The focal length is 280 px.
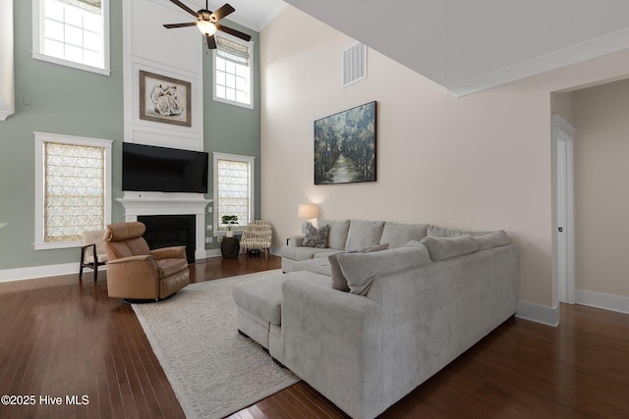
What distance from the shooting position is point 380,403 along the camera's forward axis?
5.18 feet

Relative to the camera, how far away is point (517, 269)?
3.16m

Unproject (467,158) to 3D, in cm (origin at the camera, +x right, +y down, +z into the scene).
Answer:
(197, -66, 364)

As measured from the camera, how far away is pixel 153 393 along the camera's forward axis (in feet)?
6.17

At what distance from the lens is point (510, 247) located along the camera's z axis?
302cm

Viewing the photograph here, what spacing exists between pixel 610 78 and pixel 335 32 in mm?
4316

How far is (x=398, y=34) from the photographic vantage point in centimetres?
236

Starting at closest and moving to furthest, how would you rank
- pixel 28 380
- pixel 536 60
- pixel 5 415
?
pixel 5 415 → pixel 28 380 → pixel 536 60

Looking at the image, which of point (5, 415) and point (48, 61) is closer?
point (5, 415)

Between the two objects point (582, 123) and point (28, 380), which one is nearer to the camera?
point (28, 380)

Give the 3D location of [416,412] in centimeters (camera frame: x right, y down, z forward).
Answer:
(61, 123, 170)

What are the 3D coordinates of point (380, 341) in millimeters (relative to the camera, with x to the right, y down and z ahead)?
(367, 733, 1557)

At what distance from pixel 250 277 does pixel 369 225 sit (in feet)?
7.33

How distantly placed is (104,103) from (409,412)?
6895mm

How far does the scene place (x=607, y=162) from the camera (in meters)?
3.41

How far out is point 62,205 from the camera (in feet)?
16.8

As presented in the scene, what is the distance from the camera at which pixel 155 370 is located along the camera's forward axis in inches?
84.9

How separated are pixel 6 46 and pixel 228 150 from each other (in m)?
3.93

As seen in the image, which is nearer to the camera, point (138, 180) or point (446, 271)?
point (446, 271)

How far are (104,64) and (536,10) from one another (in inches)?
270

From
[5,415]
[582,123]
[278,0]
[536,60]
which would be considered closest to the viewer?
[5,415]

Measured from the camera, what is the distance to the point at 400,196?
4.46 metres

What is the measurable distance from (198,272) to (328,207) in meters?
2.80
